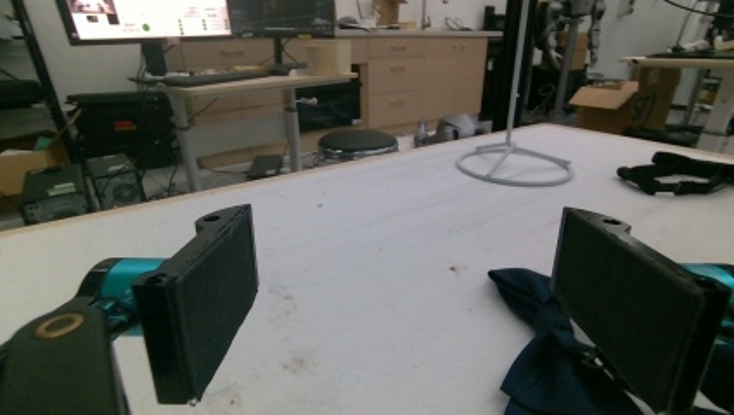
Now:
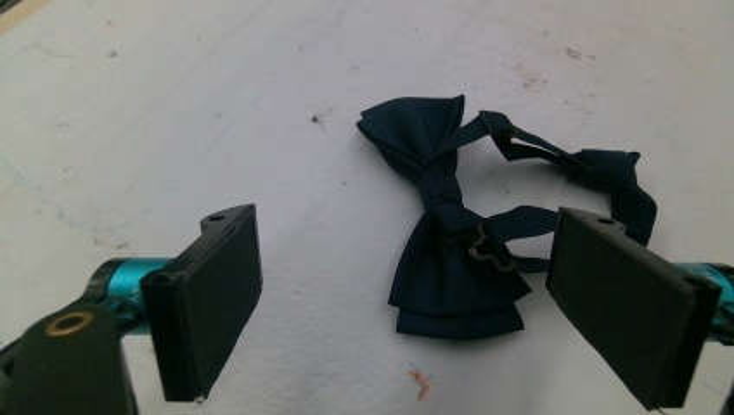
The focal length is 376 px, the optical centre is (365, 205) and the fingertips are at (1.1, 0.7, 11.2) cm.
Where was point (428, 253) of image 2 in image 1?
[539, 363]
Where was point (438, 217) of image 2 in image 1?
[554, 335]
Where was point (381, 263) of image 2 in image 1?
[492, 369]
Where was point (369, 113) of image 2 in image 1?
[498, 270]
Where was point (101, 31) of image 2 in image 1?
[317, 194]
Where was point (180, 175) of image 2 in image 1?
[343, 272]
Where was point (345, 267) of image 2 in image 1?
[460, 361]
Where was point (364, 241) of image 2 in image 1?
[479, 349]
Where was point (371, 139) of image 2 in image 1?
[498, 283]
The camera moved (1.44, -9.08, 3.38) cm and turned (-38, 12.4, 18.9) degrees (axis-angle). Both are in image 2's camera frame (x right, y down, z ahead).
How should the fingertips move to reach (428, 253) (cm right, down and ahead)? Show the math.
Same point in image 1: (539, 363)
Lens distortion: small
With the camera's turn undone = (539, 363) rotated by (38, -12.4, -18.9) degrees = (444, 57)
Disparity in y = 57 - 253 = -196 px
Pixels from centre = 57 - 205 = -148 px
Depth = (focal length * move down - pixels from centre * move ahead) / disparity = (376 * (-9.08) - (-148) * 3.38) / (-196) = (-3414.08 - (-500.24)) / (-196) = -2913.84 / (-196) = 14.9 cm
Right of the camera = (x - centre x) * depth / focal length = (428 - 365) * 14.9 / 376 = 2.5 cm
Down from the camera = (y - centre y) * depth / focal length = (253 - 205) * 14.9 / 376 = 1.9 cm
From the fingertips = (right, down, depth) - fingertips = (2.5, 1.9, 14.9) - (1.1, 0.7, 11.2) = (1.4, 1.2, 3.7) cm
Would closing now pinch that exact spot? no
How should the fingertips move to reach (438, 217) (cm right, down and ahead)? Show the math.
Same point in image 1: (554, 335)
Lens distortion: small
With the camera's turn undone = (554, 335) rotated by (38, -12.4, -18.9) degrees = (454, 25)
Disparity in y = 25 - 217 = -192 px
Pixels from centre = 25 - 205 = -180 px
Depth = (focal length * move down - pixels from centre * move ahead) / disparity = (376 * (-9.08) - (-180) * 3.38) / (-192) = (-3414.08 - (-608.4)) / (-192) = -2805.68 / (-192) = 14.6 cm
Right of the camera = (x - centre x) * depth / focal length = (438 - 365) * 14.6 / 376 = 2.8 cm
Down from the camera = (y - centre y) * depth / focal length = (217 - 205) * 14.6 / 376 = 0.5 cm
From the fingertips = (right, down, depth) - fingertips = (2.8, 0.5, 14.6) - (1.1, 0.7, 11.2) = (1.7, -0.2, 3.4) cm
Would closing now pinch that exact spot? no
